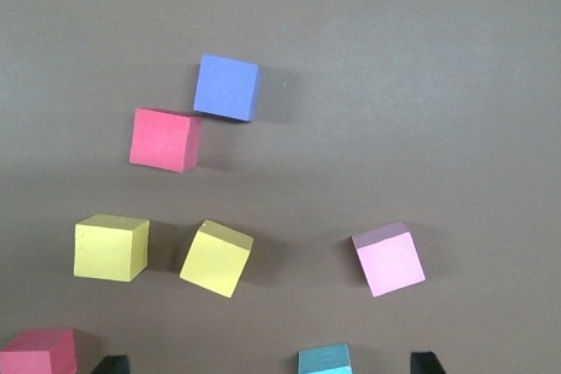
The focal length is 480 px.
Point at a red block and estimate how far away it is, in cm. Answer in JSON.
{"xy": [38, 362], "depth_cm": 54.1}
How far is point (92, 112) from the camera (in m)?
0.563
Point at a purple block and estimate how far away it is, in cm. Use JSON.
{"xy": [386, 249], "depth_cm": 52.7}
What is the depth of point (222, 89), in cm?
49.8
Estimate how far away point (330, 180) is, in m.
0.573
